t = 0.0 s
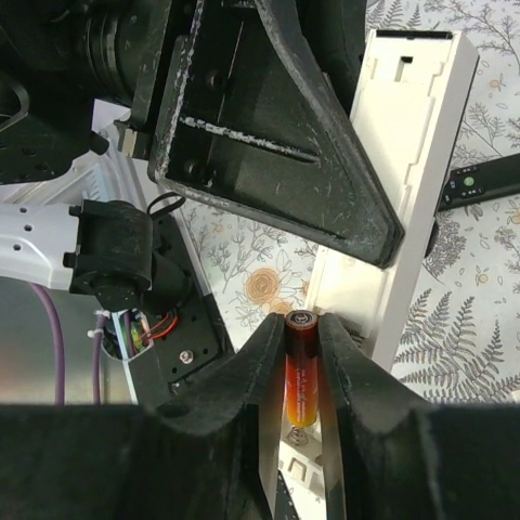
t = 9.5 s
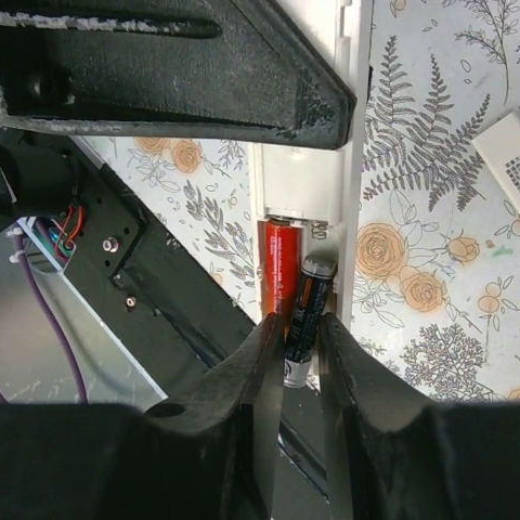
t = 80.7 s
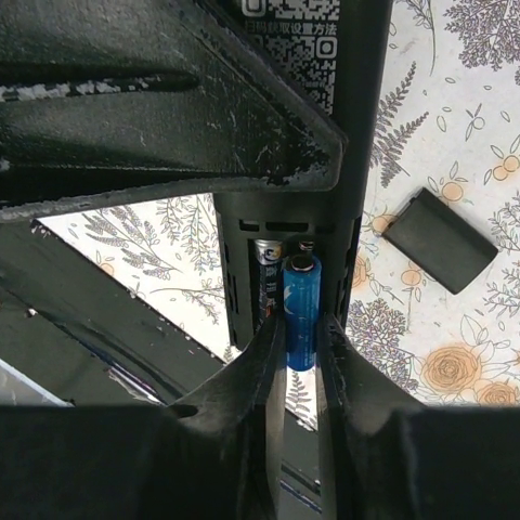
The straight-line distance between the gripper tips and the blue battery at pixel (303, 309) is 1.9 centimeters.
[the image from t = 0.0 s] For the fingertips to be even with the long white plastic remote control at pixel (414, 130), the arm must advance 3.3 centimeters.
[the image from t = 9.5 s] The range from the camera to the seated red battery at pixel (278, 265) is 13.9 centimeters.
